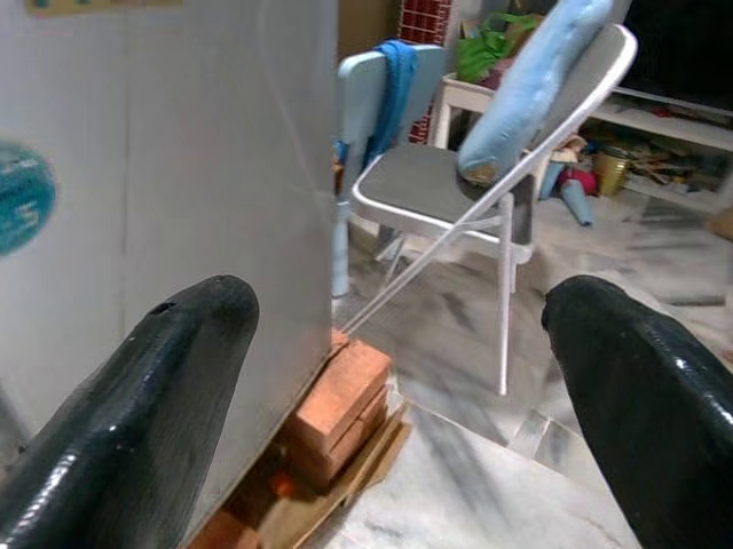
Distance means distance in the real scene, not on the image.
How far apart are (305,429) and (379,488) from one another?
219mm

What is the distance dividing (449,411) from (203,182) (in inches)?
31.98

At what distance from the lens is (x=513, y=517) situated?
86.4 centimetres

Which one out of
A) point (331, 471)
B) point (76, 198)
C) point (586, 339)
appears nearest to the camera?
point (586, 339)

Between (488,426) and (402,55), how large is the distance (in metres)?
0.83

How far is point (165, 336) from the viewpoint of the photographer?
7.0cm

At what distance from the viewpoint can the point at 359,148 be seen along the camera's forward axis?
110.1cm

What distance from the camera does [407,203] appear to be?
935 millimetres

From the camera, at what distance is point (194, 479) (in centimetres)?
7.6

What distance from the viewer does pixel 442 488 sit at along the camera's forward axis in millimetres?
896

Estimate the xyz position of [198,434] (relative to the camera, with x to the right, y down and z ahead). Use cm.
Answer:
(-2.7, 2.7, 7.5)

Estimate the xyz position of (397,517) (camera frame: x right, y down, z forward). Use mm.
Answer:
(58, 456, 848)

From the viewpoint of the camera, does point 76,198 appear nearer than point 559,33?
Yes

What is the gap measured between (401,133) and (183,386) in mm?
1198

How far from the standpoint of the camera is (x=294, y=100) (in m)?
0.50

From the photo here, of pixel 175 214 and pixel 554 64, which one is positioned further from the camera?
pixel 554 64

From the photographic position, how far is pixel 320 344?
0.80 m

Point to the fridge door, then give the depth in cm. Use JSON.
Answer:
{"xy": [172, 172], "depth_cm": 36.7}
